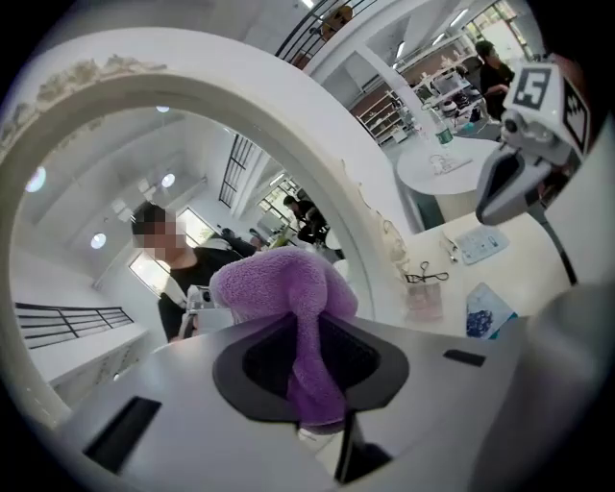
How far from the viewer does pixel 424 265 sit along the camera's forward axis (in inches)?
12.16

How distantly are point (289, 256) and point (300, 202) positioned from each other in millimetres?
2849

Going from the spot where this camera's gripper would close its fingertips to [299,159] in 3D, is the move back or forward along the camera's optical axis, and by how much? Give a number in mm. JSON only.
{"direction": "forward", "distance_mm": 110}

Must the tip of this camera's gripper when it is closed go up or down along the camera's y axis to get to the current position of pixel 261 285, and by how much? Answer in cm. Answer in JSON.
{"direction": "up", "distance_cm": 2.5}

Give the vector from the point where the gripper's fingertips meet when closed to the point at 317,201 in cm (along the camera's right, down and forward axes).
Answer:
(1.2, -13.3, 14.7)

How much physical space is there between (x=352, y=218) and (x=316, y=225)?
2.499m

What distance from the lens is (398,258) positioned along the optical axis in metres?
0.283

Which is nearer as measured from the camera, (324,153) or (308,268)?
(308,268)

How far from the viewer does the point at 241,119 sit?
0.594 ft

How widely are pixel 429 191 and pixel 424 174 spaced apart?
0.188 m

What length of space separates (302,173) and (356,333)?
0.244 m

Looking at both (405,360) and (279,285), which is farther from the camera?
(279,285)

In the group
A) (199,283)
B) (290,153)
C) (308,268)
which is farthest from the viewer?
(199,283)

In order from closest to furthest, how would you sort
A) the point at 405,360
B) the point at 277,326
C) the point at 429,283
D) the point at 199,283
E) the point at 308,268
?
the point at 405,360 < the point at 277,326 < the point at 308,268 < the point at 429,283 < the point at 199,283

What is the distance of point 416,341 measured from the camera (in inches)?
1.95

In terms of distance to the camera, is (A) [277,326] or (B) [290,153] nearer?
(A) [277,326]

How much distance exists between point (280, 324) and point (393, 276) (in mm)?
240

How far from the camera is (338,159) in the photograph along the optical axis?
0.252 metres

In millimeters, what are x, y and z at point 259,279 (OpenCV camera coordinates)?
(-32, 24, 97)

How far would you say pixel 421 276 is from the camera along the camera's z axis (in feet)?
0.965

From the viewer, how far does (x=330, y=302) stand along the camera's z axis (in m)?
0.107

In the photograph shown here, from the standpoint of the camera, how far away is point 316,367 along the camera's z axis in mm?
90

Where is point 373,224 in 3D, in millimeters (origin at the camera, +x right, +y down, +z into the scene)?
(121, -37, 247)

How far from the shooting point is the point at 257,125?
0.189m

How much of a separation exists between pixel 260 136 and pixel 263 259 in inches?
8.85

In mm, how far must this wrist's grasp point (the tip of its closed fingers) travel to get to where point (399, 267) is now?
267

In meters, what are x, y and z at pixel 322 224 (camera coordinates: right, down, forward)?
(0.309, -0.401, 2.775)
